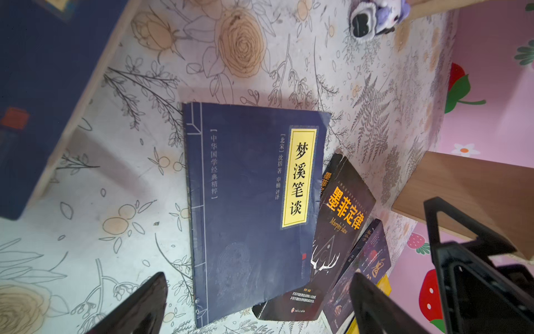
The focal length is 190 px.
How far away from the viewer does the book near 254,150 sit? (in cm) 14.8 cm.
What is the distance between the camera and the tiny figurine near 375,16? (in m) 0.170 m.
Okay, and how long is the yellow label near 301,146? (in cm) 9.1 cm.
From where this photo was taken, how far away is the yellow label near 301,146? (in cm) 17.3 cm.
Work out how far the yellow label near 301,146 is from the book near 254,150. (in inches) 1.9 in.
